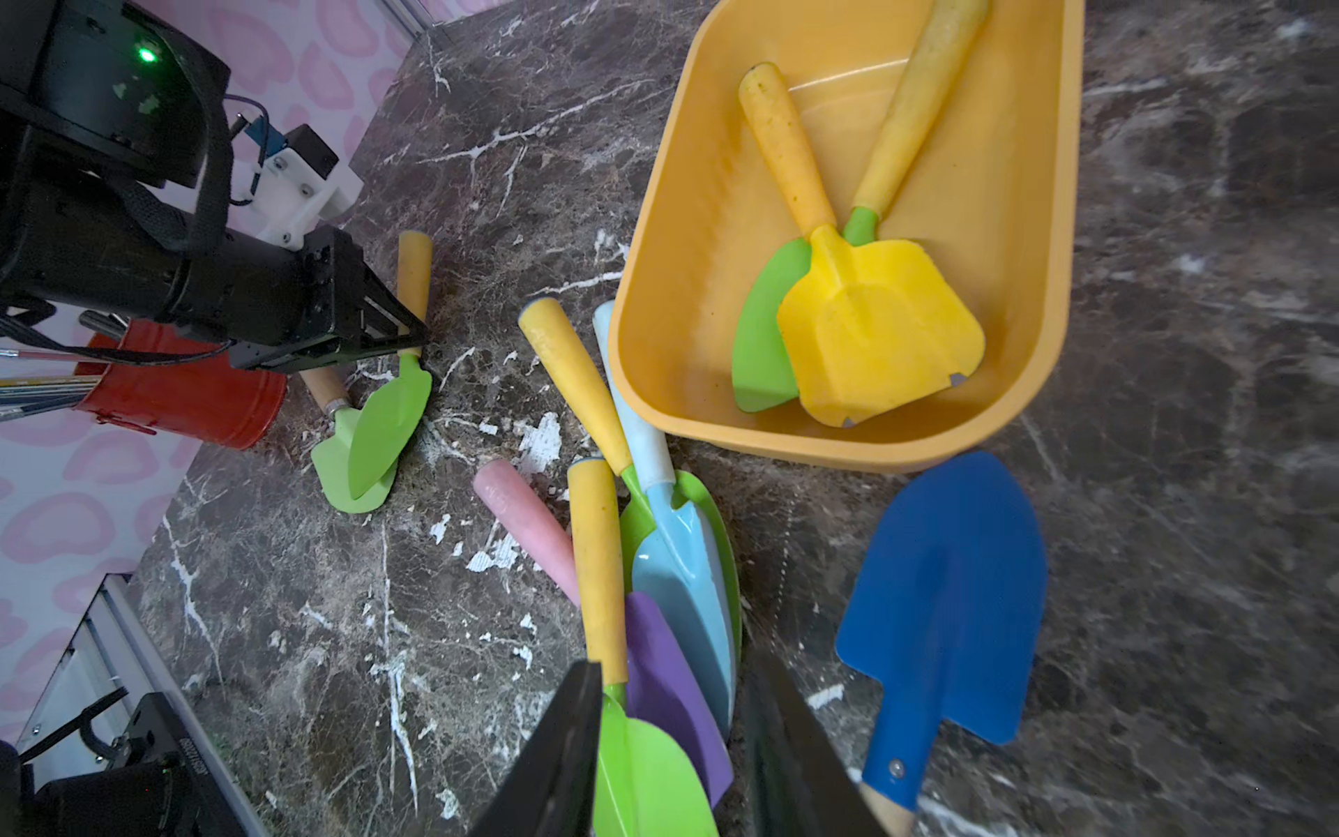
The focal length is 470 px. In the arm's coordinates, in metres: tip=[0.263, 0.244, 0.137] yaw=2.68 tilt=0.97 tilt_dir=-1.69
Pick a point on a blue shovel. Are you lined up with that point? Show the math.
Blue shovel: at (941, 623)
Going straight down, the gripper lands at: (797, 669)
Gap right in the image ~ 0.057 m
Gap up in the image ~ 0.016 m
Image right, in the arm's axes = (cos(yaw), sin(yaw)) = (cos(2.68), sin(2.68)) = (-0.895, 0.445)
Image up, in the arm's axes = (-sin(yaw), cos(yaw)) = (-0.445, -0.895)
Move = gap right * image right + gap up * image up = 0.057 * (-0.895, 0.445) + 0.016 * (-0.445, -0.895) = (-0.058, 0.011) m
Goal = tip + move = (0.263, 0.244) + (-0.058, 0.011) = (0.205, 0.255) m
Distance to move = sqrt((-0.058)**2 + 0.011**2) = 0.059 m
Lined up (within 0.02 m)? 0.059 >= 0.02, so no
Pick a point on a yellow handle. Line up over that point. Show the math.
Yellow handle: at (764, 97)
Going straight down, the gripper lands at: (797, 669)
Gap right in the image ~ 0.022 m (measured in the arm's xy plane; from this camera angle, the point appears left of the landing spot)
Gap up in the image ~ 0.256 m
Image right, in the arm's axes = (cos(yaw), sin(yaw)) = (cos(2.68), sin(2.68)) = (-0.895, 0.445)
Image up, in the arm's axes = (-sin(yaw), cos(yaw)) = (-0.445, -0.895)
Move = gap right * image right + gap up * image up = 0.022 * (-0.895, 0.445) + 0.256 * (-0.445, -0.895) = (-0.134, -0.219) m
Goal = tip + move = (0.263, 0.244) + (-0.134, -0.219) = (0.129, 0.025) m
Distance to move = sqrt((-0.134)**2 + (-0.219)**2) = 0.257 m
Lined up before the move (within 0.02 m)? 0.257 >= 0.02, so no
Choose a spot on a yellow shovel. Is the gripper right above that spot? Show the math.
Yellow shovel: at (881, 333)
Going straight down, the gripper lands at: (797, 669)
Gap right in the image ~ 0.056 m
Gap up in the image ~ 0.126 m
Image right, in the arm's axes = (cos(yaw), sin(yaw)) = (cos(2.68), sin(2.68)) = (-0.895, 0.445)
Image up, in the arm's axes = (-sin(yaw), cos(yaw)) = (-0.445, -0.895)
Move = gap right * image right + gap up * image up = 0.056 * (-0.895, 0.445) + 0.126 * (-0.445, -0.895) = (-0.106, -0.088) m
Goal = tip + move = (0.263, 0.244) + (-0.106, -0.088) = (0.157, 0.156) m
Distance to move = sqrt((-0.106)**2 + (-0.088)**2) = 0.138 m
Lined up (within 0.02 m)? 0.138 >= 0.02, so no
